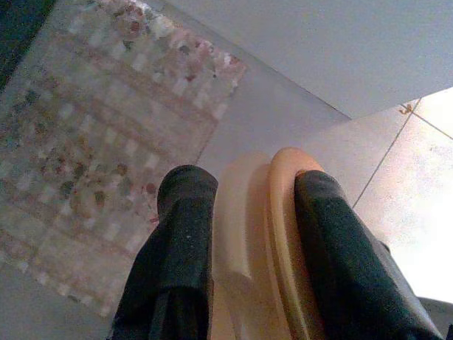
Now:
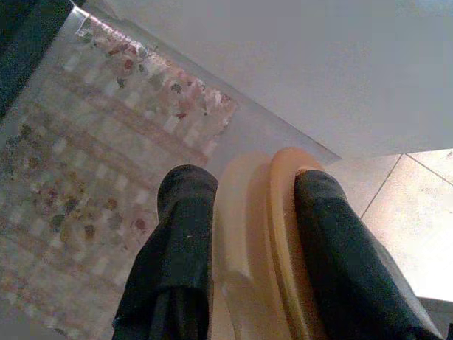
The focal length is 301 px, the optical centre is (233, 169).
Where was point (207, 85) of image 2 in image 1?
[216, 46]
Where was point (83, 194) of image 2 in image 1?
[92, 159]
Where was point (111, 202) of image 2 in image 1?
[120, 167]
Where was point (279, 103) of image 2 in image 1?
[291, 59]
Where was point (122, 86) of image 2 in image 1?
[128, 49]
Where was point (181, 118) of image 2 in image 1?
[189, 80]
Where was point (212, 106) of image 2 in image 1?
[221, 68]
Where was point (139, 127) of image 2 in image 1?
[148, 91]
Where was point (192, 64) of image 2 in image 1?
[200, 25]
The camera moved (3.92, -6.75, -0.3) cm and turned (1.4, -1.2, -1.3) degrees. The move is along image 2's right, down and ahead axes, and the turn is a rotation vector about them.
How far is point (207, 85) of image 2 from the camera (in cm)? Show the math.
In image 1: (216, 46)
Lens distortion: small
Corrected for the turn = (216, 46) rotated by (-1.4, 1.2, 1.3) degrees = (225, 54)
Disparity in y = 54 - 85 = -31 px
Pixels from centre = 54 - 169 = -115 px
Depth = (focal length × move down - pixels from centre × move ahead) / disparity = (301 × (-6.75) - (-115) × (-0.3)) / (-31) = (-2031.75 - 34.5) / (-31) = -2066.25 / (-31) = 66.7 cm
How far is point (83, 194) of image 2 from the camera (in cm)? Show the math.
In image 1: (92, 159)
Lens distortion: small
Corrected for the turn = (92, 159) rotated by (-1.4, 1.2, 1.3) degrees = (100, 163)
Disparity in y = 163 - 194 = -31 px
Pixels from centre = 163 - 169 = -6 px
Depth = (focal length × move down - pixels from centre × move ahead) / disparity = (301 × (-6.75) - (-6) × (-0.3)) / (-31) = (-2031.75 - 1.8) / (-31) = -2033.55 / (-31) = 65.6 cm
